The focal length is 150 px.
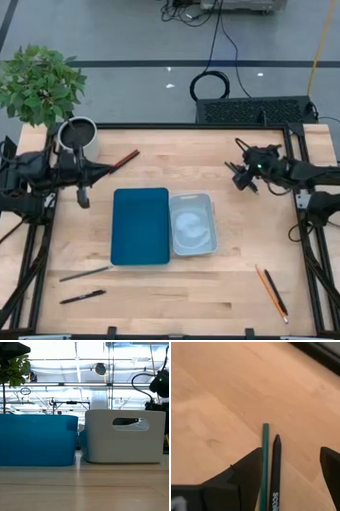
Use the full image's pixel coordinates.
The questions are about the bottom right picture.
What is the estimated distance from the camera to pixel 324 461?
0.091 m

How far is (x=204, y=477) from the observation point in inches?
6.23

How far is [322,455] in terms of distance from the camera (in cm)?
9.5

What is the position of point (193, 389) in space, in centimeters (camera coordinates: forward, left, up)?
(20.7, 7.9, 4.8)

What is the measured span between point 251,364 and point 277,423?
4.09 inches

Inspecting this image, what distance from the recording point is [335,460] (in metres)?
0.076

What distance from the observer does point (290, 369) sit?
224 millimetres

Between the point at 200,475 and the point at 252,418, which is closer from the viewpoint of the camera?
the point at 200,475

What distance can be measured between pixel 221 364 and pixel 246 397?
0.068 meters

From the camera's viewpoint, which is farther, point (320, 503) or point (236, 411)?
point (236, 411)

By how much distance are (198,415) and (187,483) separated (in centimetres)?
7.5

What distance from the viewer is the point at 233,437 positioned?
177 millimetres

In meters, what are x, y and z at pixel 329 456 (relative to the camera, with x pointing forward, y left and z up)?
(0.084, -0.043, -0.018)

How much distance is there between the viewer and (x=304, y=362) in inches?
9.09

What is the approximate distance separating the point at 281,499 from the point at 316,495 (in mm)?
37

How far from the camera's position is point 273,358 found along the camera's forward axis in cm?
23.4

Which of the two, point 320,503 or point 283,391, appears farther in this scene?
point 283,391
